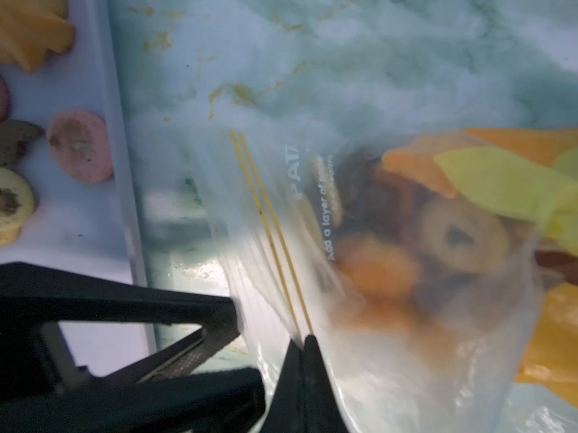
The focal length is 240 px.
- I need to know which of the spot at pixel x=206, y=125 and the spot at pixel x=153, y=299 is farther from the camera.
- The spot at pixel x=206, y=125
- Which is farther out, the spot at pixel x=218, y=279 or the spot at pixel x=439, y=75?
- The spot at pixel x=218, y=279
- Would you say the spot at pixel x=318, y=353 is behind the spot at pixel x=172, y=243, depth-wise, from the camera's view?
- No
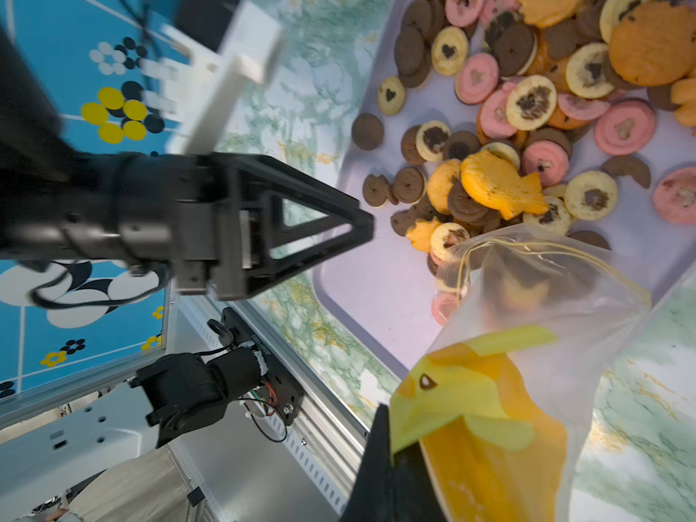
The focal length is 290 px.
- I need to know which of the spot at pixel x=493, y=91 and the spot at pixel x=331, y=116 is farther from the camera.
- The spot at pixel x=331, y=116
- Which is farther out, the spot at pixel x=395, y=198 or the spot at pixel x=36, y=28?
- The spot at pixel x=36, y=28
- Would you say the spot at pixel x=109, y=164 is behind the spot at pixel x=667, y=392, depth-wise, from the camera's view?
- No
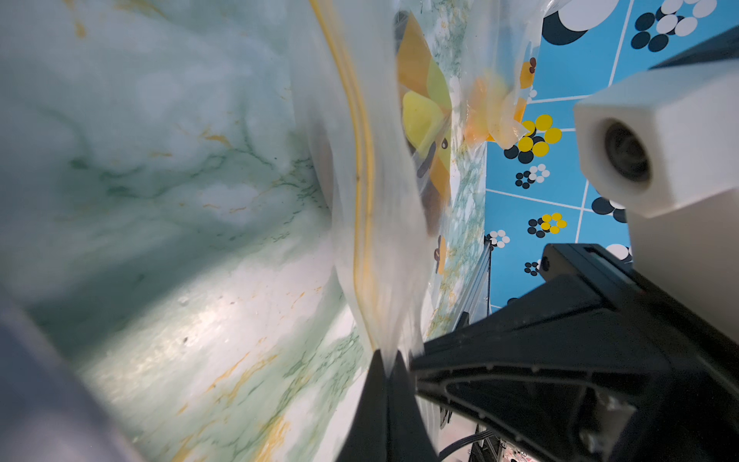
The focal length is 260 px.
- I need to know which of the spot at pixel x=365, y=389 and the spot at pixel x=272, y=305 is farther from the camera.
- The spot at pixel x=272, y=305
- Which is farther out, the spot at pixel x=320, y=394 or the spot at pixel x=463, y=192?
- The spot at pixel x=463, y=192
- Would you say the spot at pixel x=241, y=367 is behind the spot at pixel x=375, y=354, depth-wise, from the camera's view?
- Yes
